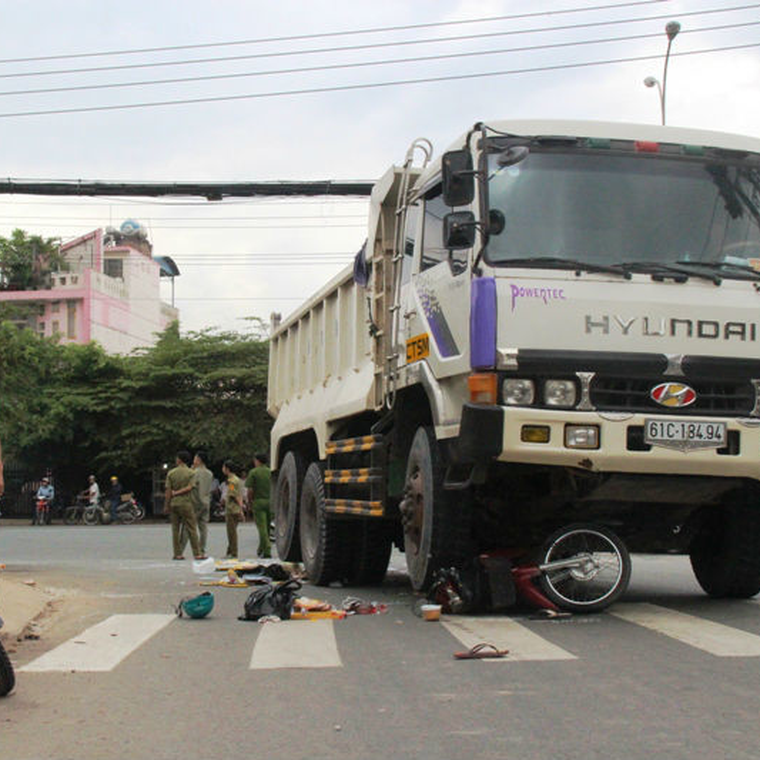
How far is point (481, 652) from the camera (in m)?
6.365
